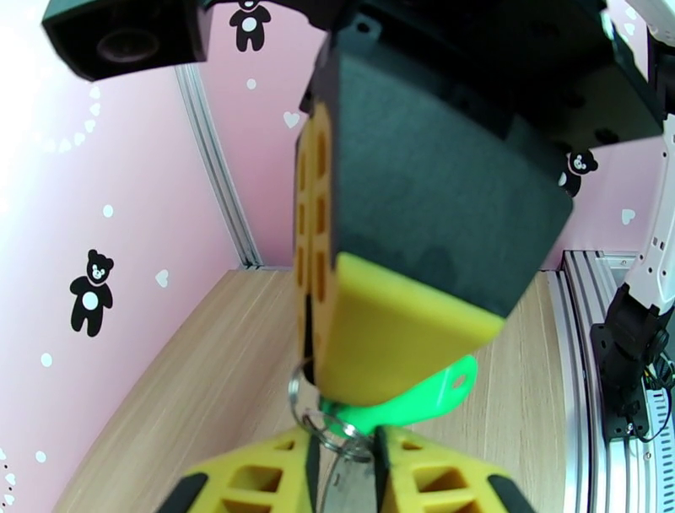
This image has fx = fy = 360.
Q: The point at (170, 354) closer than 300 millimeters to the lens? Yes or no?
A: No
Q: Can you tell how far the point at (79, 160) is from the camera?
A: 453 millimeters
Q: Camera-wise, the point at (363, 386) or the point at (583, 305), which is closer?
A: The point at (363, 386)
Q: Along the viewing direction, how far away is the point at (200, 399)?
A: 496 millimeters
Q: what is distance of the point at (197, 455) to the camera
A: 405 millimeters
